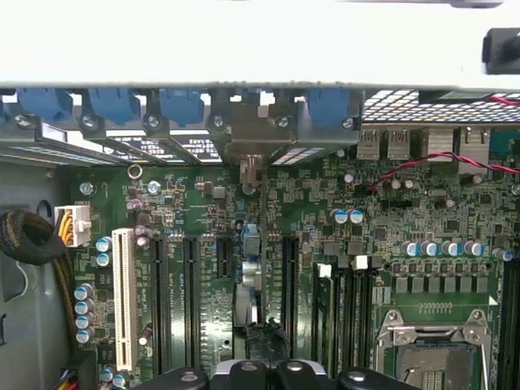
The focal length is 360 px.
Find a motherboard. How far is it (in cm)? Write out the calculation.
Location: (381, 277)
Edge pixels: (76, 265), (504, 284)
Span in pixels = √((504 − 76)² + (284 − 265)²) = 428 px
Real span ≈ 27.5 cm
Depth = focal length × real span / span in pixels = 360 × 27.5 / 428 = 23.1 cm
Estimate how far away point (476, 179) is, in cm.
21.8
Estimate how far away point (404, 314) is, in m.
0.231
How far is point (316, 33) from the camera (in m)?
0.072
